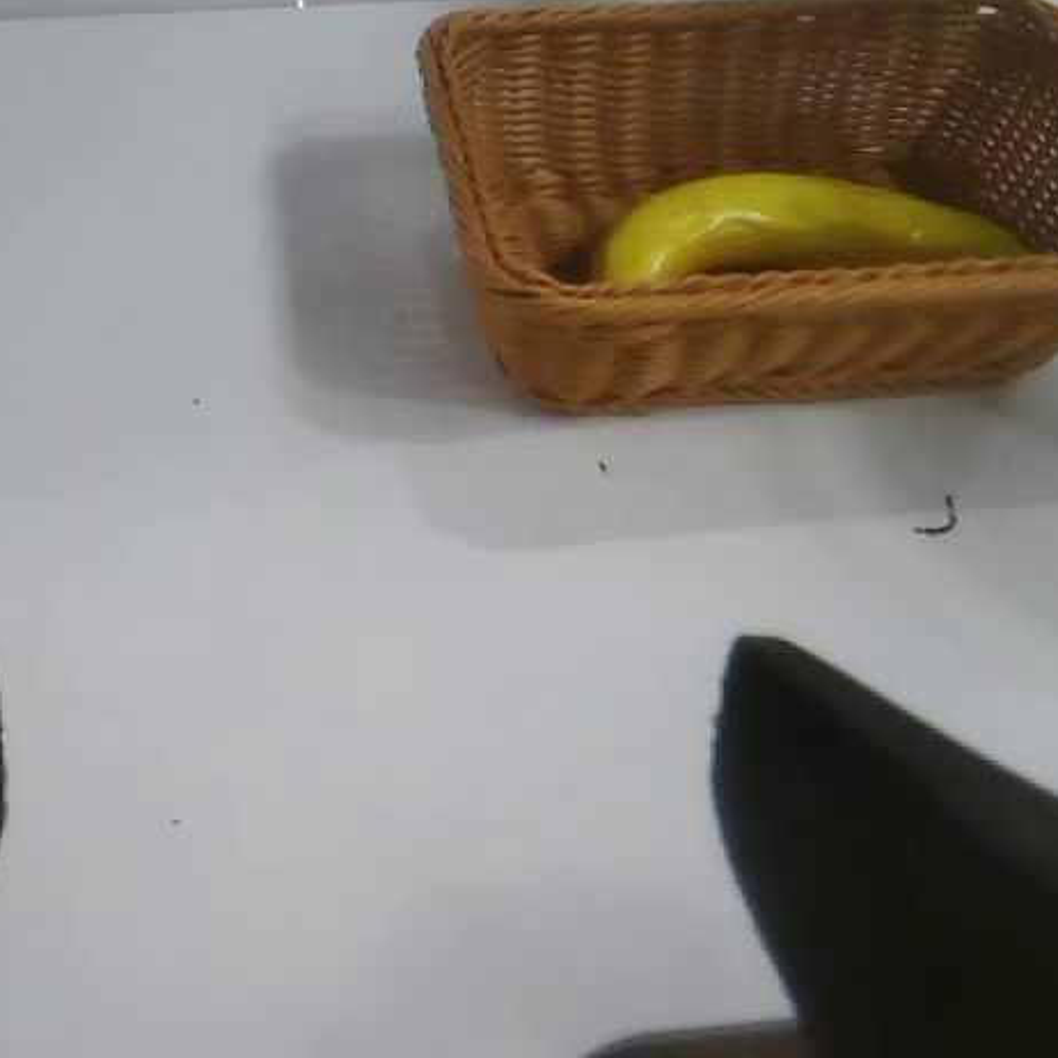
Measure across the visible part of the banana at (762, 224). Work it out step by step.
True size ≈ 13.9 cm
Endpoints: (607, 237), (958, 208)
Apparent size = √((958 − 607)² + (237 − 208)²) = 352 px
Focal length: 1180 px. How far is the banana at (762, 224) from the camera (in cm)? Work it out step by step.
Depth = focal length × true size ÷ apparent size = 1180 × 13.9 ÷ 352 = 46.6 cm
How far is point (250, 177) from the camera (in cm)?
52.1
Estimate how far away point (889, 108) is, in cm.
51.0
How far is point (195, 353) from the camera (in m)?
0.45
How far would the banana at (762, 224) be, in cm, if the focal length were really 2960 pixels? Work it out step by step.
Depth = focal length × true size ÷ apparent size = 2960 × 13.9 ÷ 352 = 116.9 cm
